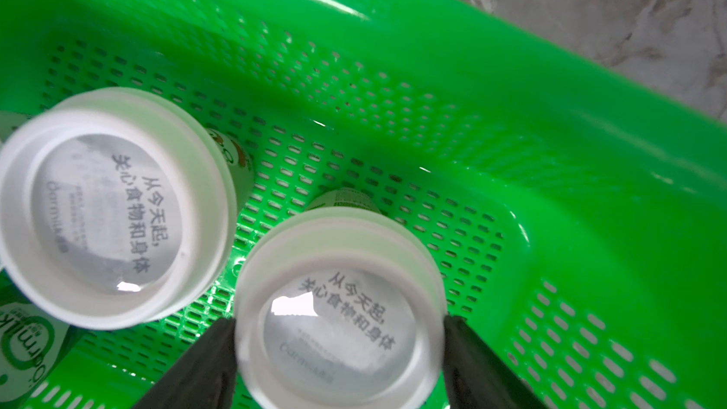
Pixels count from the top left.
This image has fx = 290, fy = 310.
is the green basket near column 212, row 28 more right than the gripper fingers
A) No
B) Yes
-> A
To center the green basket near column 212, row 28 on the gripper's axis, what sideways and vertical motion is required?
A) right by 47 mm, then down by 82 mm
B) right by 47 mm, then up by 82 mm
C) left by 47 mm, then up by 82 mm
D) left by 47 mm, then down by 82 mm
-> C
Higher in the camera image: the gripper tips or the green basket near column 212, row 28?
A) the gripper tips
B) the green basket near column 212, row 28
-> B
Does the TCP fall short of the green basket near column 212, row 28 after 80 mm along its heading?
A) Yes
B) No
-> B
